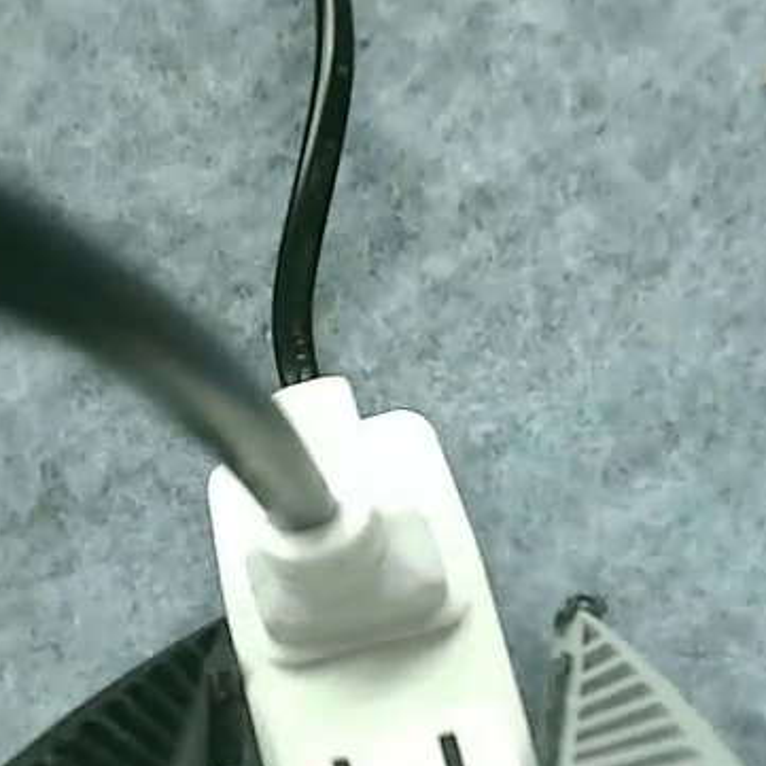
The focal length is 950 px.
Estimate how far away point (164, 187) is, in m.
0.128
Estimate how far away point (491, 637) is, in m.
0.103
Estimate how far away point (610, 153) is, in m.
0.130
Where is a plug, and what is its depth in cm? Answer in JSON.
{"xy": [391, 733], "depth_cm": 10.2}
